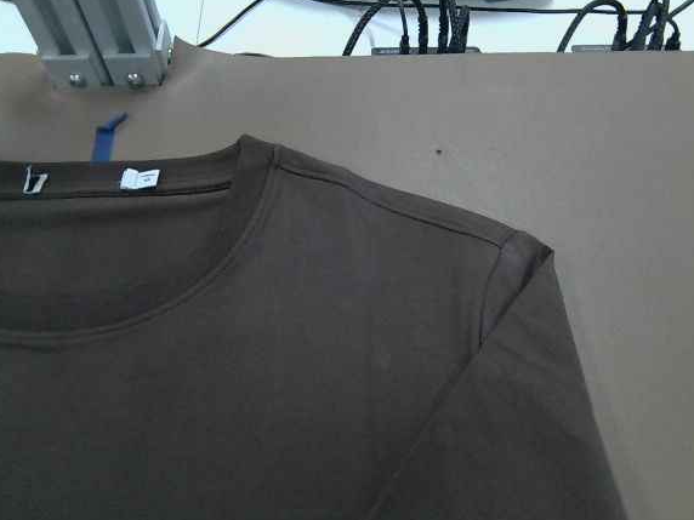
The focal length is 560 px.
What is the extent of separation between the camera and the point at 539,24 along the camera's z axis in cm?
51.7

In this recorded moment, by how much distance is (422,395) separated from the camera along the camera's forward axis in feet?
0.801

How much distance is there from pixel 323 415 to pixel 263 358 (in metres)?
0.037

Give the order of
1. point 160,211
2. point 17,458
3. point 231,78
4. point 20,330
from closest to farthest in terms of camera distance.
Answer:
point 17,458 < point 20,330 < point 160,211 < point 231,78

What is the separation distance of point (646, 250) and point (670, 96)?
11.9 centimetres

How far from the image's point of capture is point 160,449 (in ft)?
0.755

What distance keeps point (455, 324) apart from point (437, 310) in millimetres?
10

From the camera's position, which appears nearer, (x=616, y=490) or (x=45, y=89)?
(x=616, y=490)

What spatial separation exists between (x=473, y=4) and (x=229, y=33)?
0.760 feet

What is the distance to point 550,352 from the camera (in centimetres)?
25.5

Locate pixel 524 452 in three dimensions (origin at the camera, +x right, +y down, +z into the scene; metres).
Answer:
(0.074, 0.080, 0.233)

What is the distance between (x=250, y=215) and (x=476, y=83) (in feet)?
0.536

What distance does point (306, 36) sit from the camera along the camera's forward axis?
20.25 inches

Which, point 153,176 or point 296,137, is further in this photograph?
point 296,137

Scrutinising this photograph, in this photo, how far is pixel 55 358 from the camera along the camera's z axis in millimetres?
248

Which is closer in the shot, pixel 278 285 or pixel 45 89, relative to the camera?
pixel 278 285

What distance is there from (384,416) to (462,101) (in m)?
0.195

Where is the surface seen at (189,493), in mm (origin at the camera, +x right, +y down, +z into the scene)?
(-62, 93, 222)

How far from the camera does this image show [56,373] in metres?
0.244

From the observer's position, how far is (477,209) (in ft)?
0.971

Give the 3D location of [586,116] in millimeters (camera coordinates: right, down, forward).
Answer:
(141, -84, 331)

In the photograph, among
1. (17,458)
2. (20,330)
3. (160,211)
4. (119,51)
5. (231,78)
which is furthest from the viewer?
(231,78)

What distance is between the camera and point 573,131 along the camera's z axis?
12.77 inches
